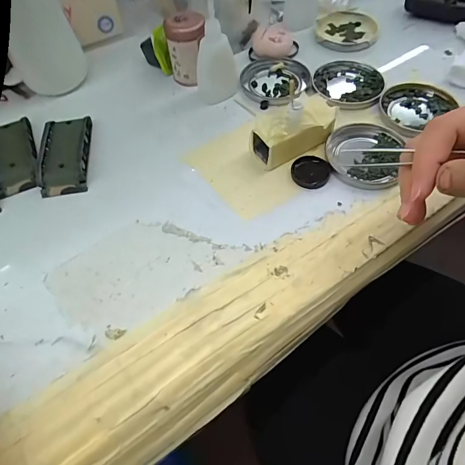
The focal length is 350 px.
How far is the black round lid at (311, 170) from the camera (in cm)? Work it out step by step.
Edges: (290, 172), (331, 172)
Actual size ≈ 3.8 cm
Size in pixels = 331 - 290 = 41 px
Distance = focal length × actual size / size in pixels = 350 × 3.8 / 41 = 32.4 cm
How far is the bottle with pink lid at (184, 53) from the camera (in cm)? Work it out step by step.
Edges: (184, 11), (184, 86)
Actual size ≈ 8.4 cm
Size in pixels = 86 - 11 = 75 px
Distance = focal length × actual size / size in pixels = 350 × 8.4 / 75 = 39.2 cm
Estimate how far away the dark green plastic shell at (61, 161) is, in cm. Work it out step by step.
Edges: (66, 120), (60, 195)
Actual size ≈ 7.6 cm
Size in pixels = √((66 - 60)² + (195 - 120)²) = 75 px
Distance = focal length × actual size / size in pixels = 350 × 7.6 / 75 = 35.5 cm
